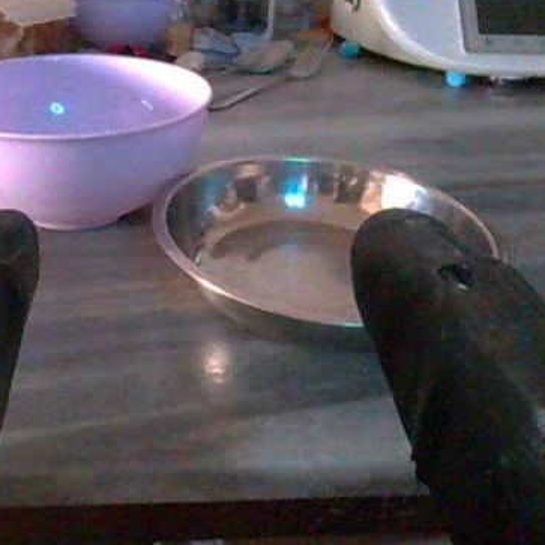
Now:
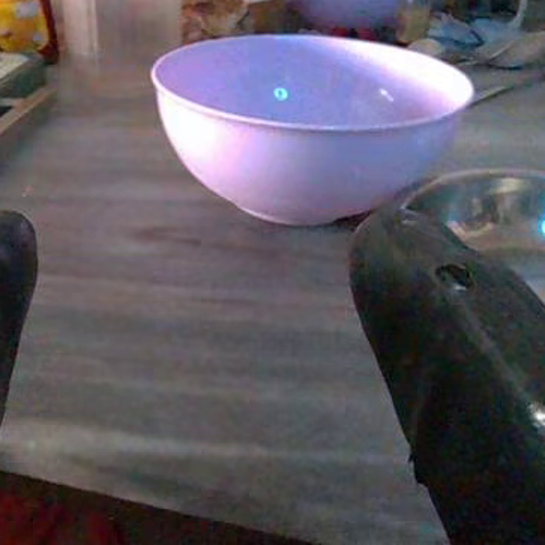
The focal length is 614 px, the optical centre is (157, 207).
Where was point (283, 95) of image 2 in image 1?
[57, 110]
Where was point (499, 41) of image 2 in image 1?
[252, 50]
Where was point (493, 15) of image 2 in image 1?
[249, 28]
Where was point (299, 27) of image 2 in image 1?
[78, 46]
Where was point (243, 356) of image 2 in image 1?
[22, 354]
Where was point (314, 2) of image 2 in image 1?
[89, 22]
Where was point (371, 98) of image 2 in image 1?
[133, 106]
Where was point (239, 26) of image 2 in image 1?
[19, 48]
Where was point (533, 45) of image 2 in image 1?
[277, 52]
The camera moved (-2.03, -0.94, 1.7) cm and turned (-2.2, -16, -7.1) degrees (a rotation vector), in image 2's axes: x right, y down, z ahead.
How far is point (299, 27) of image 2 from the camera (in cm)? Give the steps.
Match in image 1: (78, 46)
Lens distortion: small
Corrected for the turn = (78, 46) rotated by (2.2, 16, 7.1) degrees = (273, 21)
Disparity in x = 273 - 299 = -26 px
Pixels from centre = 273 - 157 = 116 px
Depth = (focal length × move right - pixels from centre × move ahead) / disparity = (614 × (-2.03) - 116 × 1.7) / (-26) = (-1246.42 - 197.2) / (-26) = -1443.62 / (-26) = 55.5 cm
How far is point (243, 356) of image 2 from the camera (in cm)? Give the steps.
Match in image 1: (22, 354)
Lens distortion: small
Corrected for the turn = (22, 354) rotated by (2.2, 16, 7.1) degrees = (181, 319)
Disparity in x = 181 - 243 = -62 px
Pixels from centre = 181 - 157 = 24 px
Depth = (focal length × move right - pixels from centre × move ahead) / disparity = (614 × (-2.03) - 24 × 1.7) / (-62) = (-1246.42 - 40.8) / (-62) = -1287.22 / (-62) = 20.8 cm
